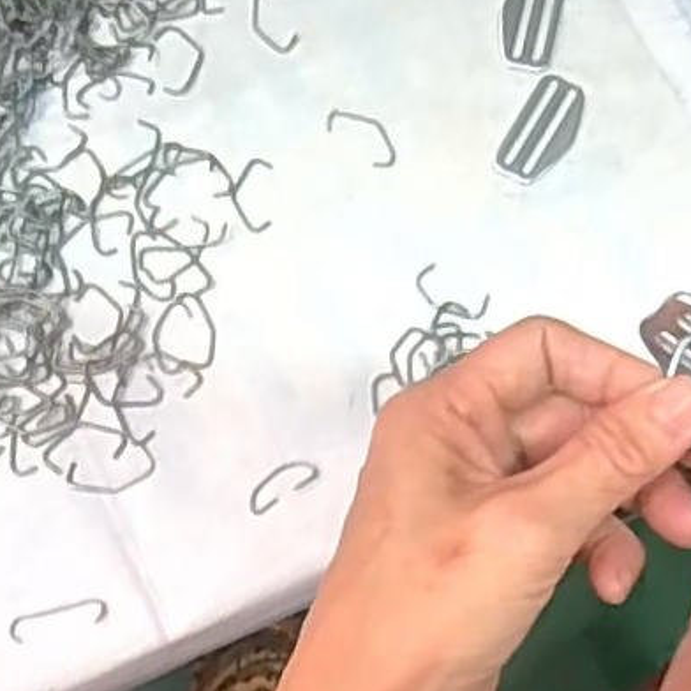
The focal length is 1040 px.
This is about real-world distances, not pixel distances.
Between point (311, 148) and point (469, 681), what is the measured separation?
1.096 feet

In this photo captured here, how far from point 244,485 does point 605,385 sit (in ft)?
0.764

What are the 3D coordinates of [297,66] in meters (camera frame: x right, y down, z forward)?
(-0.025, -0.140, 0.533)

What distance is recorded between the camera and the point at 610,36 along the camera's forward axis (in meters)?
0.536

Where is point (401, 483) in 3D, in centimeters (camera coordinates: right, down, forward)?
(1.3, 3.3, 24.5)

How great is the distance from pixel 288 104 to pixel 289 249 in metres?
0.078

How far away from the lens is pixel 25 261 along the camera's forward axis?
49.7cm

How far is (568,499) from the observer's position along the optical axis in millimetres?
237

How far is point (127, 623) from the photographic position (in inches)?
17.21

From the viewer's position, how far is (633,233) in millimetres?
500

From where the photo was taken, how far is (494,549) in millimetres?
230

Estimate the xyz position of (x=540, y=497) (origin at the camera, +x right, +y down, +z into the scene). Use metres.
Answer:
(0.044, 0.035, 0.235)

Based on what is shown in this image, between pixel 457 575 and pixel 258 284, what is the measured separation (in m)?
0.283

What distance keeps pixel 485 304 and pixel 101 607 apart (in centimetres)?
22.1

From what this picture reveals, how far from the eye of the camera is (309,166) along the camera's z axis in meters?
0.514

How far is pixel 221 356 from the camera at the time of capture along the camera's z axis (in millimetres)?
481

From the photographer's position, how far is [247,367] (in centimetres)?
47.9

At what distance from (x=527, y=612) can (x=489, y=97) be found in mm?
346
